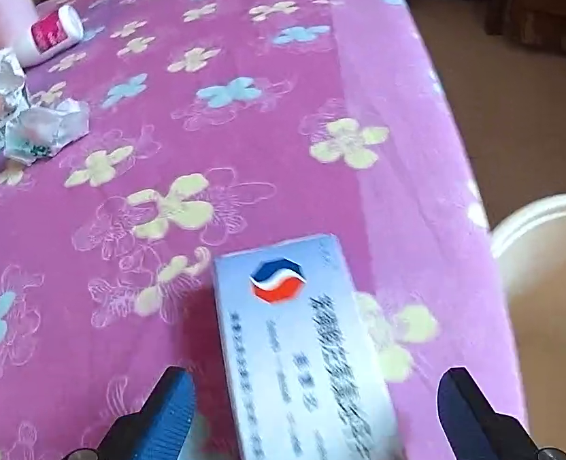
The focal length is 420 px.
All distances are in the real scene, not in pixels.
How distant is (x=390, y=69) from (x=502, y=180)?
0.631 m

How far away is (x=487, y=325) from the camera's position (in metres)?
0.138

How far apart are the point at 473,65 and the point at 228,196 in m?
1.120

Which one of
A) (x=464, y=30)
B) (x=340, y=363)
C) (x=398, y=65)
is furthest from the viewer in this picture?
(x=464, y=30)

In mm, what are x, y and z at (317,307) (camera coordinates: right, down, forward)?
(10, 23, 123)

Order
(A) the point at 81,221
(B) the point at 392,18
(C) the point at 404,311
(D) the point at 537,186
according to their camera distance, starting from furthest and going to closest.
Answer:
(D) the point at 537,186 > (B) the point at 392,18 > (A) the point at 81,221 > (C) the point at 404,311

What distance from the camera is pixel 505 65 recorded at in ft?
3.406

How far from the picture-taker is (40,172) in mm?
247

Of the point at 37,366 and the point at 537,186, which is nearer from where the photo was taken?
the point at 37,366

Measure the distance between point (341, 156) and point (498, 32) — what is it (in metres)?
1.323

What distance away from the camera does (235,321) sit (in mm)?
125

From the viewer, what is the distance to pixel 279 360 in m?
0.113

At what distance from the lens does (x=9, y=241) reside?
0.210m

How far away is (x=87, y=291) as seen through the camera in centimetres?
17.6

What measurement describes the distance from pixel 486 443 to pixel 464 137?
90.3cm

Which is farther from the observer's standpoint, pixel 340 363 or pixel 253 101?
pixel 253 101

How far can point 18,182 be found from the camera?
247 mm

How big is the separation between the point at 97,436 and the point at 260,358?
3.02 inches

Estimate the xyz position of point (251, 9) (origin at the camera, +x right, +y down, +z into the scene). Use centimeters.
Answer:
(-3.3, -21.2, 36.2)

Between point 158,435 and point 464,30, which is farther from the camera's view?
point 464,30

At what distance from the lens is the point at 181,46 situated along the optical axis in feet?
1.079

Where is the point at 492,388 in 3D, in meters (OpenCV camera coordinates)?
(0.071, 0.053, 0.123)

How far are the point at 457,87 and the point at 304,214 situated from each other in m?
0.987
